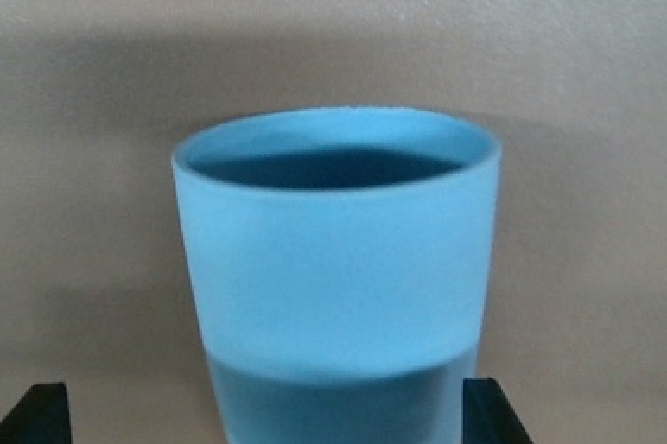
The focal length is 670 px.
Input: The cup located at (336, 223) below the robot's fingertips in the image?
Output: no
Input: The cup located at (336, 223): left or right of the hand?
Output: right
